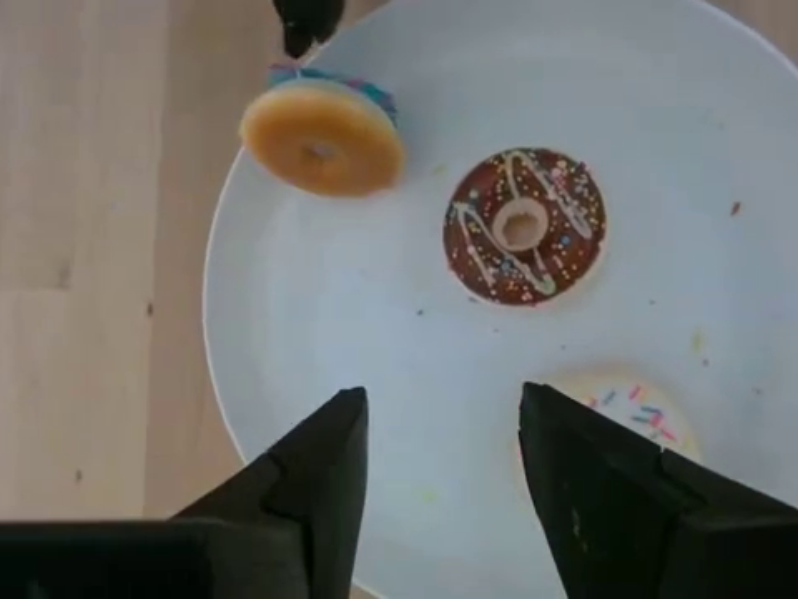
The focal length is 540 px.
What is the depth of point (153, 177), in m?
0.222
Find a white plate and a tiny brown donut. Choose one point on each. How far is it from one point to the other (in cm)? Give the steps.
White plate: at (637, 84), depth ≈ 15.7 cm
Tiny brown donut: at (320, 133), depth ≈ 15.5 cm
Difference across the image ≈ 9.4 cm
Depth difference = 15.7 − 15.5 = 0.2 cm
Distance = √(difference across the image² + depth difference²) = √(9.4² + 0.2²) = 9.4 cm
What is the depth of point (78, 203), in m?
0.236
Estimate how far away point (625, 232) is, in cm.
16.2
